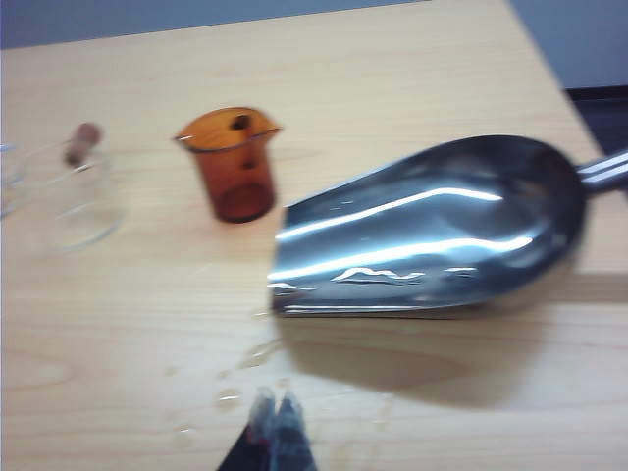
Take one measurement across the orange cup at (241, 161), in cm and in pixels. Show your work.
True span ≈ 7.9 cm
Edge pixels: (215, 110), (268, 211)
Apparent span = sqrt((268 - 215)^2 + (211 - 110)^2) = 114 px
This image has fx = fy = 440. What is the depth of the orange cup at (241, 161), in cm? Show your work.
Depth = focal length * true span / apparent span = 440 * 7.9 / 114 = 30.5 cm
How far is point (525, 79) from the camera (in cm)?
41.6
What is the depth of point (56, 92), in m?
0.551
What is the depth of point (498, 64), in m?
0.448
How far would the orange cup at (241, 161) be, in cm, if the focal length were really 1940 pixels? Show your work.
Depth = focal length * true span / apparent span = 1940 * 7.9 / 114 = 134.4 cm
